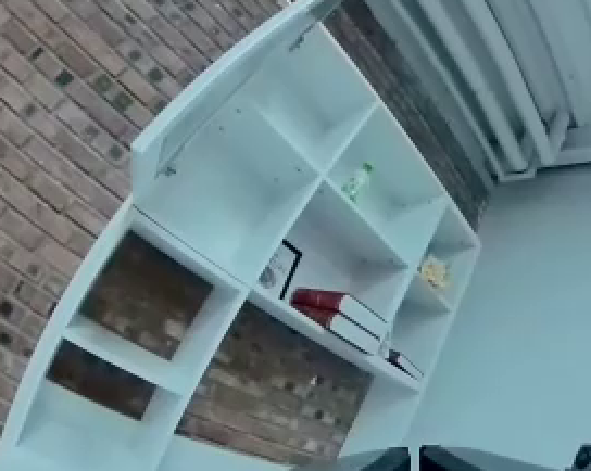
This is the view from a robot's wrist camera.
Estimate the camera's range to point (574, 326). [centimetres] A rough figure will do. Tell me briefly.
The estimated depth of point (574, 326) from the camera is 91 centimetres.
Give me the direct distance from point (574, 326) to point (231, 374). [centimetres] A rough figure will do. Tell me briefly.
Point (574, 326) and point (231, 374) sit about 126 centimetres from each other.
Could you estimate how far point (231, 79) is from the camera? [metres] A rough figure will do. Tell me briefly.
The estimated depth of point (231, 79) from the camera is 0.49 metres.
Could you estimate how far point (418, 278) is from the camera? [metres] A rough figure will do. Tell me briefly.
The camera is separated from point (418, 278) by 0.98 metres.
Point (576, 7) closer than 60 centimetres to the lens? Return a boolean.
false
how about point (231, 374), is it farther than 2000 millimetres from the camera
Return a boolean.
false
